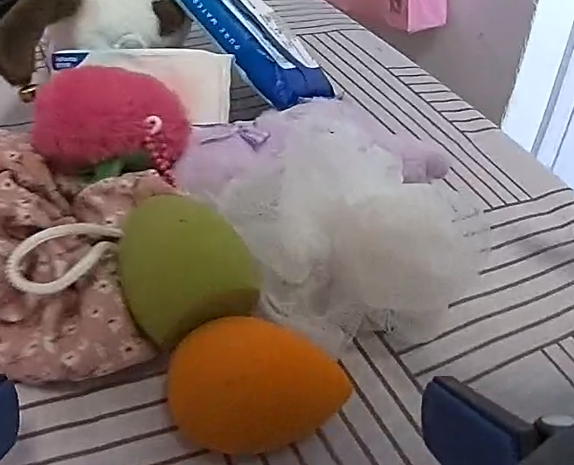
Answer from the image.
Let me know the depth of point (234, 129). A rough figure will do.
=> About 26 cm
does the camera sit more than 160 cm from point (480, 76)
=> No
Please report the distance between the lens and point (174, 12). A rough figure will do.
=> About 30 cm
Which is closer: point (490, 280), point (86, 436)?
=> Point (86, 436)
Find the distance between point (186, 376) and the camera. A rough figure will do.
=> About 17 cm
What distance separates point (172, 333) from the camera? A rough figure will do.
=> About 18 cm
